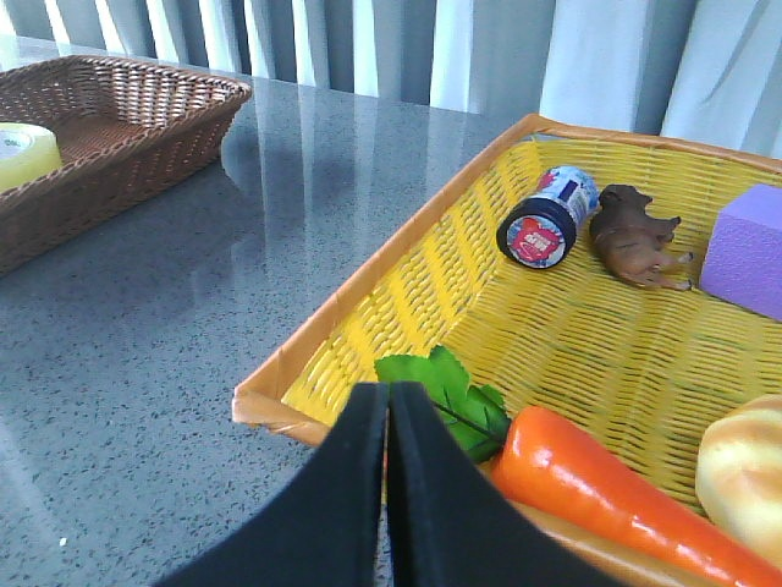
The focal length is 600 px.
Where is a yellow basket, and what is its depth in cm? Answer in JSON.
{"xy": [367, 283], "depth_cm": 29.3}
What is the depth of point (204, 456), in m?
0.30
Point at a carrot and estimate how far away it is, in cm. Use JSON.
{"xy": [611, 494], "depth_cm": 21.9}
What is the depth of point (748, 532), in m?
0.23
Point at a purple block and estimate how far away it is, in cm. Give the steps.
Pixel: (753, 252)
Edges: (740, 196), (740, 306)
Apparent size = 306 − 196 = 110 px
Real size ≈ 6.9 cm
Distance = focal length × real size / apparent size = 600 × 6.9 / 110 = 37.6 cm
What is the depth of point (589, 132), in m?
0.48
